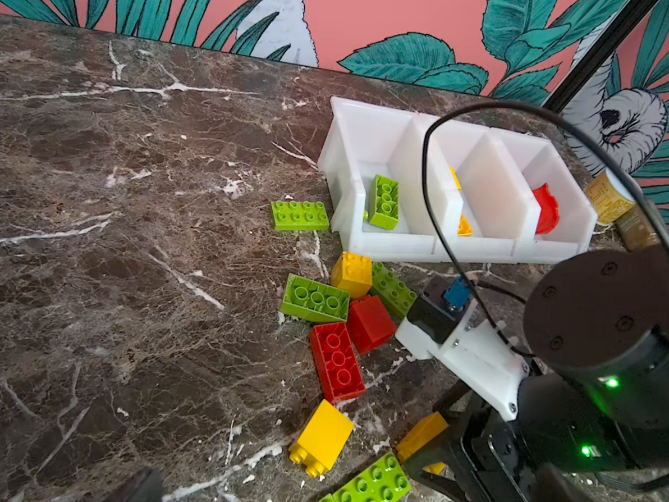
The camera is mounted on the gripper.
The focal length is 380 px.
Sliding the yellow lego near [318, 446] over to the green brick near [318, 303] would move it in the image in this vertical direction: up.
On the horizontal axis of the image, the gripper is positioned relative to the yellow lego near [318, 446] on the right.
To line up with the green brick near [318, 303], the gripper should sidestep left.
